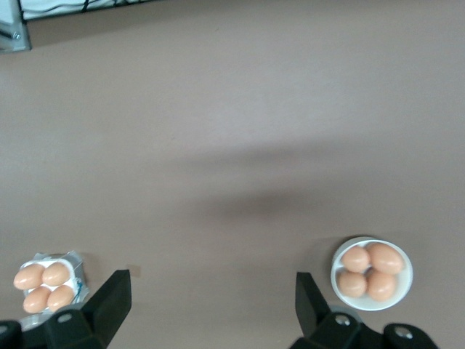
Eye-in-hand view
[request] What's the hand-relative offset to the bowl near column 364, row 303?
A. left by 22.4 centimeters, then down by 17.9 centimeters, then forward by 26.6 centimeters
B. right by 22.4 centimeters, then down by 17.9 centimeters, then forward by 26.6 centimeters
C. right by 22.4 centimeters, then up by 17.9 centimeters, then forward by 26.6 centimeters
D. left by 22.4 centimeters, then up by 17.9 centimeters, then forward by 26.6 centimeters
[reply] B
